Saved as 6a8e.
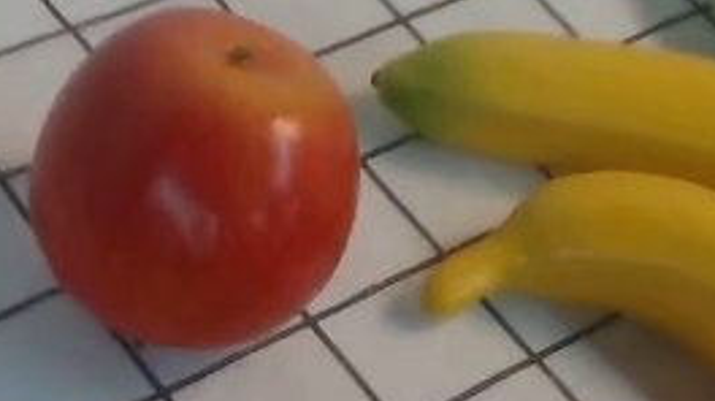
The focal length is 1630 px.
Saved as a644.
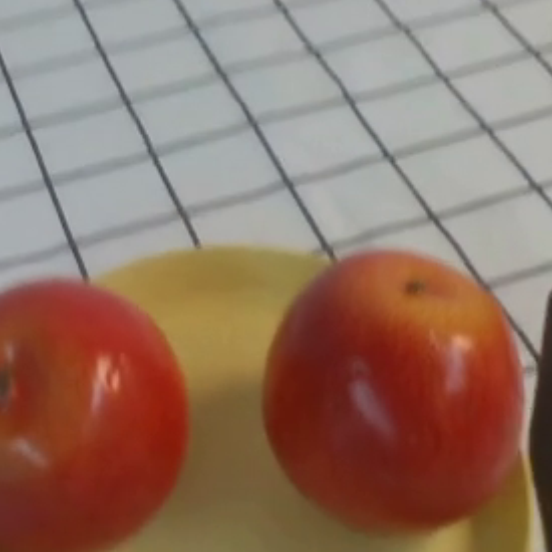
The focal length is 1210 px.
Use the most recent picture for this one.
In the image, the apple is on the right.
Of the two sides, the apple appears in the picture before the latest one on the left.
